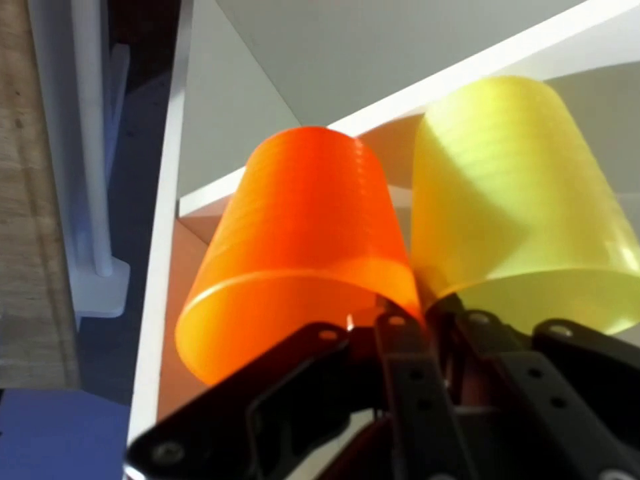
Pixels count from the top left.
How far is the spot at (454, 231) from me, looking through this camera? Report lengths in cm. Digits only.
15.3
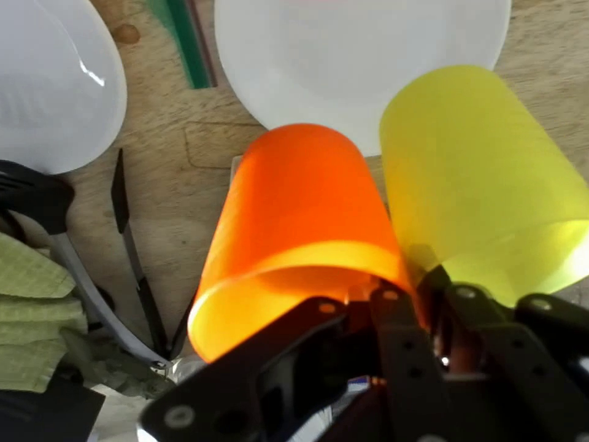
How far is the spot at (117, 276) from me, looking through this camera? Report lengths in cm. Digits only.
44.9
